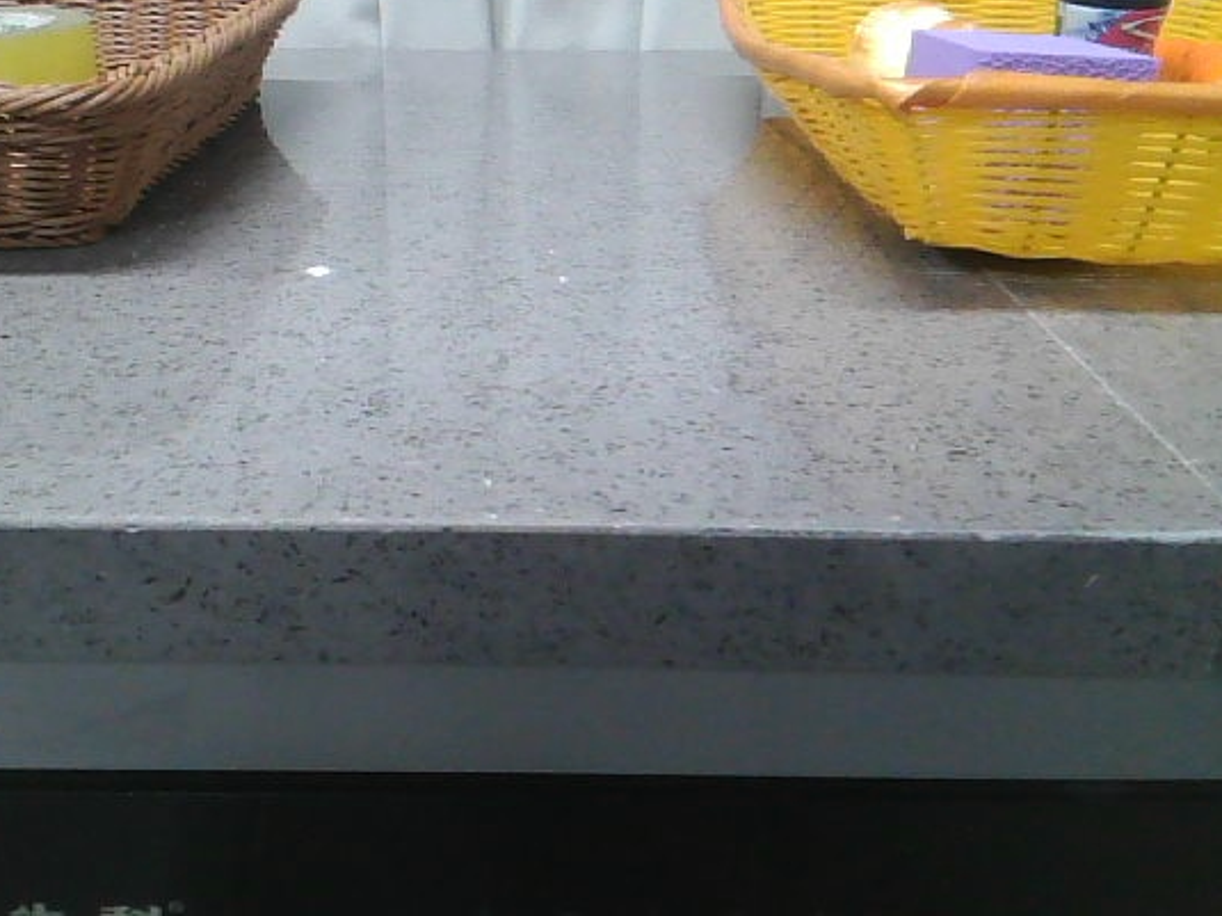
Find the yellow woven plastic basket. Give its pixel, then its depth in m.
(1083, 170), 0.341 m
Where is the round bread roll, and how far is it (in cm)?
(882, 39), 58.7 cm
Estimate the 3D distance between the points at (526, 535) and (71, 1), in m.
0.56
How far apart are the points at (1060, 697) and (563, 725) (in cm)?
12.9
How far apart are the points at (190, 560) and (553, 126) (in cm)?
65.1
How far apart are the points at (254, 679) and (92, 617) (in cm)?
4.9
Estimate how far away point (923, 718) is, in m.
0.29
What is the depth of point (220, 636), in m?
0.26
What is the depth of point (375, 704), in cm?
29.4
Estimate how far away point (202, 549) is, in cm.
25.3
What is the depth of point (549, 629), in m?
0.26
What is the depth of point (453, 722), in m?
0.30
